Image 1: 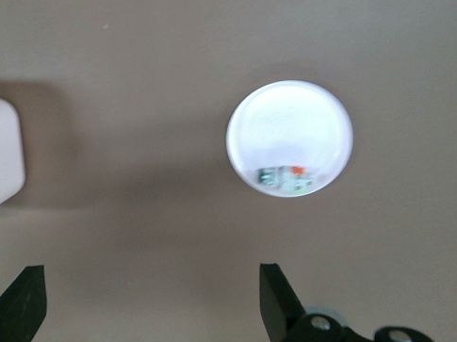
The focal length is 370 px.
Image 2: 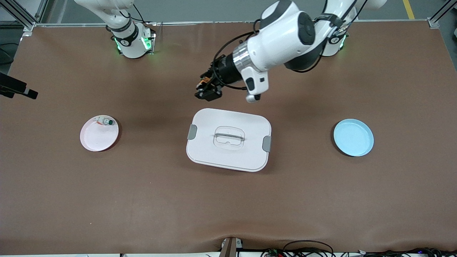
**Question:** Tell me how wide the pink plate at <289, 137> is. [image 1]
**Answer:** approx. 191 mm

